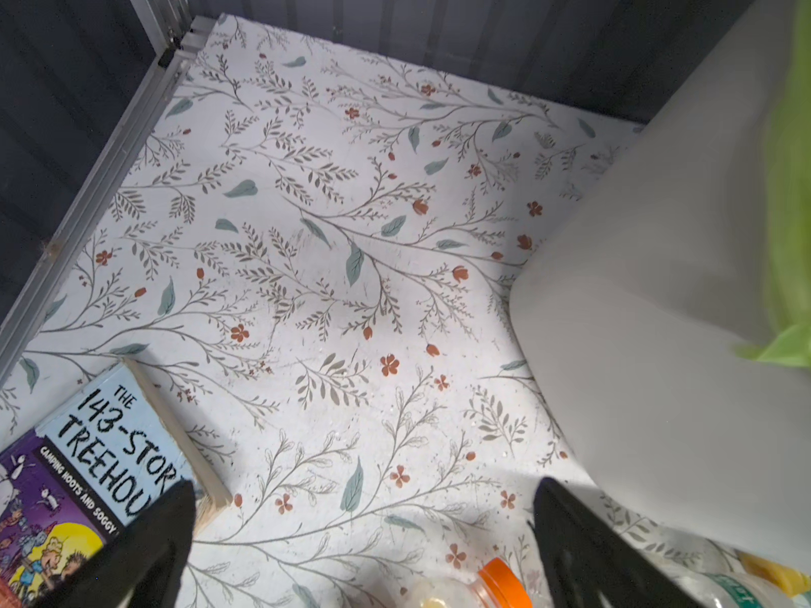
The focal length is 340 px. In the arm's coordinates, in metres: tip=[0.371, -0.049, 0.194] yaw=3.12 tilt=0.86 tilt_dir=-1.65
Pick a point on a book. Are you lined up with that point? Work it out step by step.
Book: pixel (60, 492)
Spot straight below the gripper: (344, 472)
Error right in the image ≈ -0.185 m
Error up in the image ≈ -0.008 m
Image right, in the arm's axes = (cos(yaw), sin(yaw)) = (cos(3.12), sin(3.12)) = (-1.000, 0.022)
Image up, in the arm's axes = (-sin(yaw), cos(yaw)) = (-0.022, -1.000)
Move = error right × image right + error up × image up = -0.185 × (-1.000, 0.022) + (-0.008) × (-0.022, -1.000) = (0.185, 0.004) m
Goal = tip + move = (0.371, -0.049) + (0.185, 0.004) = (0.556, -0.045) m
Distance to move = √(0.185² + 0.004²) = 0.185 m
Lined up (within 0.02 m)? 0.185 ≥ 0.02, so no
